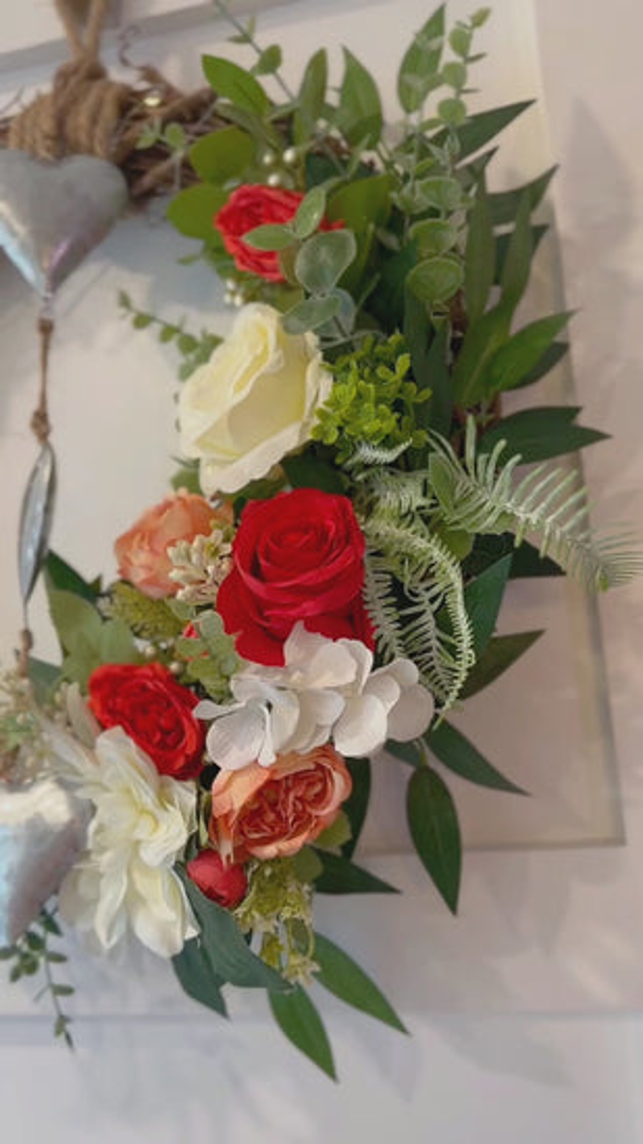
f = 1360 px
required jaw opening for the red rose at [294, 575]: 0.07 m
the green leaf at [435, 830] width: 0.02 m
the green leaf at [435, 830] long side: 0.07 m
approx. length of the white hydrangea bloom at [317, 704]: 0.09 m
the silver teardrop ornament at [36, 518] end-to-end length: 0.08 m
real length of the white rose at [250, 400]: 0.08 m
